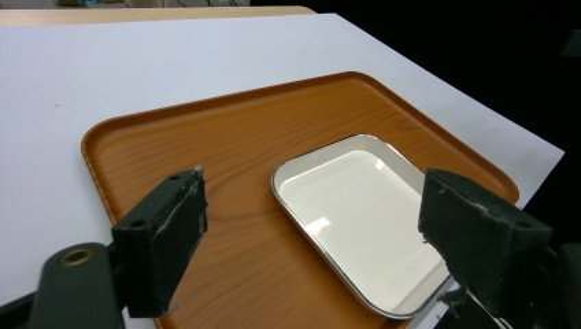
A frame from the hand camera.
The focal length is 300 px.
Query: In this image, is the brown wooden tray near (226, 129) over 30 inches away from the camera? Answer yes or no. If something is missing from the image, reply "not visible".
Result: No
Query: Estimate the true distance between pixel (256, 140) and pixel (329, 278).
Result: About 6.0 inches.
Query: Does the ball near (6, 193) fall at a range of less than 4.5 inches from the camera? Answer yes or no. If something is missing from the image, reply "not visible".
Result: not visible
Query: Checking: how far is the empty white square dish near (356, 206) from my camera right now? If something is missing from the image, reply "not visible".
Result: Roughly 10.8 inches.
